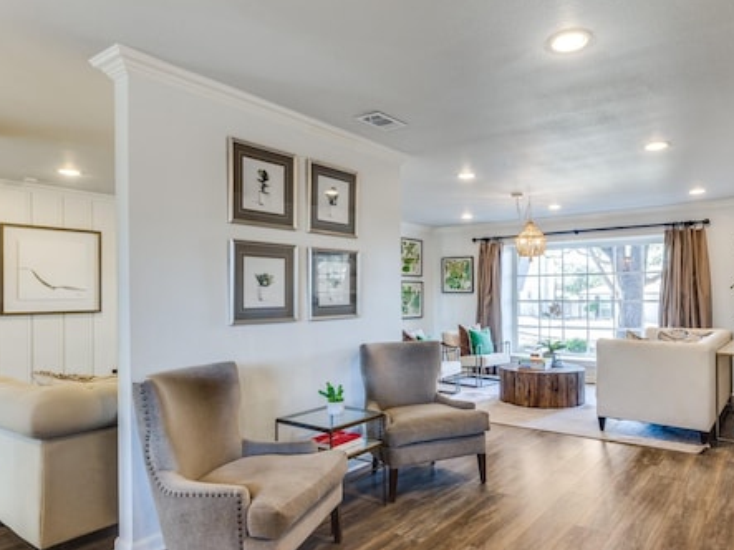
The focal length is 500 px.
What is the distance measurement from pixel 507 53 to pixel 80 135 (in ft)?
10.4

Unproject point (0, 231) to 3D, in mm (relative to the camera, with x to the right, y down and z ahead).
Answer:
(-3529, -415, 5387)

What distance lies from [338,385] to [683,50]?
2.82 metres

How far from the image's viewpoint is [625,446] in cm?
400

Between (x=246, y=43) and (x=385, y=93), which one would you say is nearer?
(x=246, y=43)

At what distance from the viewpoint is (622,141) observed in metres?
3.67

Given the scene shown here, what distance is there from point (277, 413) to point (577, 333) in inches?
222

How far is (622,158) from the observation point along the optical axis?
162 inches

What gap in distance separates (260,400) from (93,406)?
2.79 feet

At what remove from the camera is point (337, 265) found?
362cm

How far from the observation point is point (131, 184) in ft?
8.59

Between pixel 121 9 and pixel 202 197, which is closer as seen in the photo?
pixel 121 9

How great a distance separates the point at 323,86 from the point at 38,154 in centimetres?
293

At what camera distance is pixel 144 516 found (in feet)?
8.61

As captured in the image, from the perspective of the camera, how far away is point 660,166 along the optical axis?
4.33m

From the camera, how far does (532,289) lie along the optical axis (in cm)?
792

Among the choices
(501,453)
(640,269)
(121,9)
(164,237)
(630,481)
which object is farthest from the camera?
(640,269)

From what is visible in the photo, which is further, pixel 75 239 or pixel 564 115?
pixel 75 239

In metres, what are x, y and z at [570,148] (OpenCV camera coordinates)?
(1.63, -1.01, 3.88)

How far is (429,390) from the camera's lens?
12.2 ft

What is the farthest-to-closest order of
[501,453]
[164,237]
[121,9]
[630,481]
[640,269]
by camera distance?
[640,269] > [501,453] > [630,481] > [164,237] > [121,9]

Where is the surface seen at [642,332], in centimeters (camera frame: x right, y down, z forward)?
(368, 76, 633)

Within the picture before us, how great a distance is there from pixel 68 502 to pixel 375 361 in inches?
74.2
